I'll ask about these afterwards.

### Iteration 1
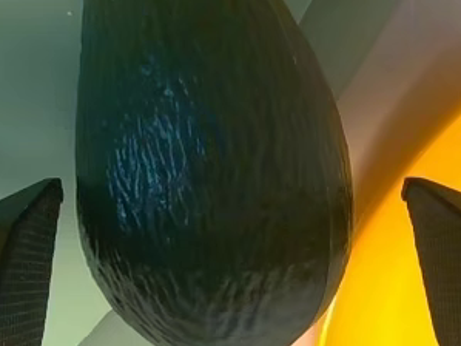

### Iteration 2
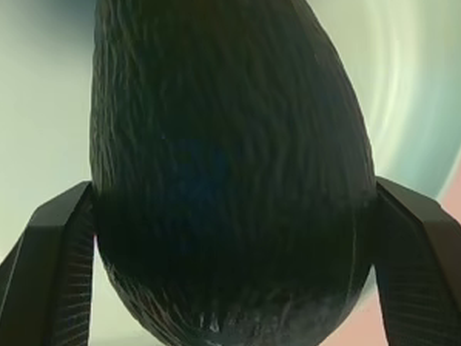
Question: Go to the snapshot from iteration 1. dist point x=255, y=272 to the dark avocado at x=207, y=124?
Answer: I'd say 2.7 centimeters.

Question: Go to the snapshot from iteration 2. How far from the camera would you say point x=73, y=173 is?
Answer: Roughly 16.4 centimeters.

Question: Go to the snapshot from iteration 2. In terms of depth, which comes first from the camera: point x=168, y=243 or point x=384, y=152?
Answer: Point x=168, y=243 is nearer the lens.

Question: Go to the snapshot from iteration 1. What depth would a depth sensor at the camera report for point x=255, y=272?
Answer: It's 10.4 centimeters away.

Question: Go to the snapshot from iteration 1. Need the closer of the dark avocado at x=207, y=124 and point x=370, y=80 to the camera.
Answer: The nearer one is the dark avocado at x=207, y=124.

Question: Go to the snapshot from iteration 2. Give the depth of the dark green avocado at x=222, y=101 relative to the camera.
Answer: Depth: 9.6 centimeters.

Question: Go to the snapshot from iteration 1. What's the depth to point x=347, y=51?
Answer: It's roughly 16.3 centimeters from the lens.

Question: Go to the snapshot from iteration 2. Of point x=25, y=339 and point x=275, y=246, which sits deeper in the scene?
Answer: Point x=275, y=246, I'd say.

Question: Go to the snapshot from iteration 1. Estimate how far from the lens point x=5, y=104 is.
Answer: Estimated at 14.2 centimeters.

